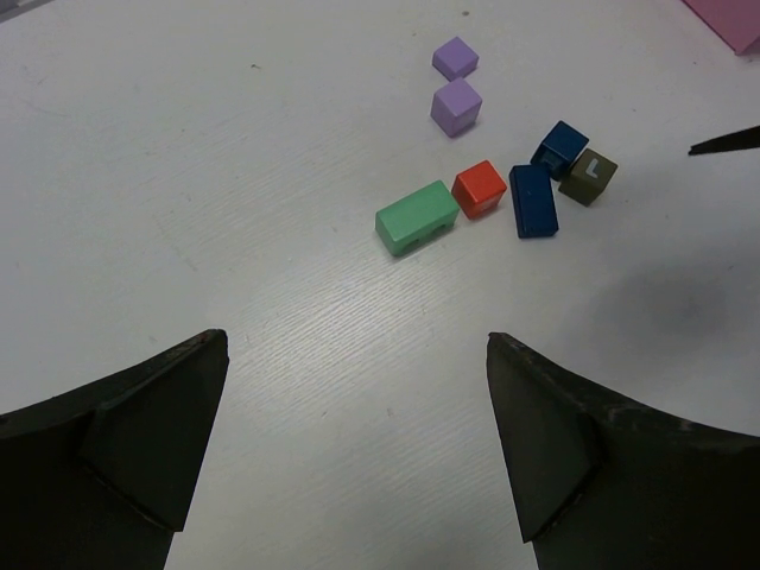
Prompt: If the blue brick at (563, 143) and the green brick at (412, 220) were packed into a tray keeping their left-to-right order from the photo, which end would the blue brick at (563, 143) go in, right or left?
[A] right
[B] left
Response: A

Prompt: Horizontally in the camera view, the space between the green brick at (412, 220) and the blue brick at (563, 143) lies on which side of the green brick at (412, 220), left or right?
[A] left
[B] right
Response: B

